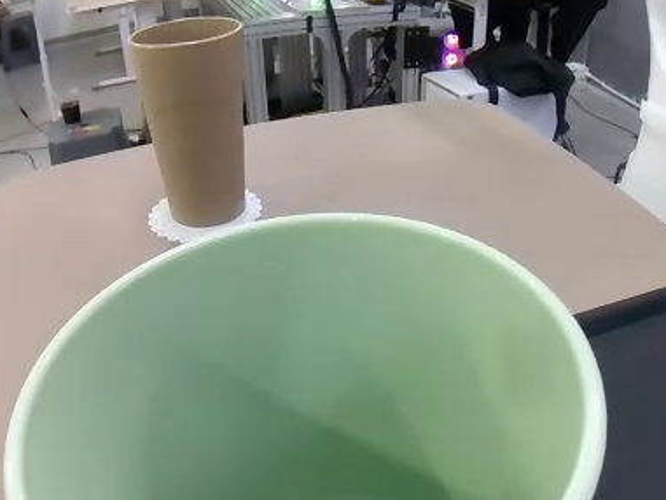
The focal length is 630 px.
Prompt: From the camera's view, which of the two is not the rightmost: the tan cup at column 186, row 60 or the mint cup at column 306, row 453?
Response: the tan cup

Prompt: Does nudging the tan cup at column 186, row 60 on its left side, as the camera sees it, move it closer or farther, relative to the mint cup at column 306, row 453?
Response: closer

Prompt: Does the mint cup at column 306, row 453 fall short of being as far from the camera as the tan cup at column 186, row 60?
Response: yes

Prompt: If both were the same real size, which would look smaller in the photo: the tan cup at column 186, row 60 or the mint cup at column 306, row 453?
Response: the tan cup

